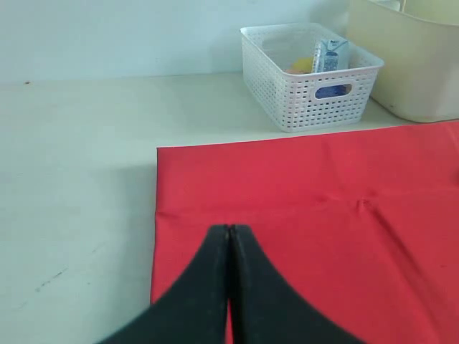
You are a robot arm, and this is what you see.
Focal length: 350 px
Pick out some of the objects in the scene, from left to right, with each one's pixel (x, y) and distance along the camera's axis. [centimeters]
white plastic basket: [289, 99], 46.5 cm
yellow object: [305, 65], 56.8 cm
red cloth: [363, 226], 34.8 cm
beige plastic bin: [418, 45], 45.3 cm

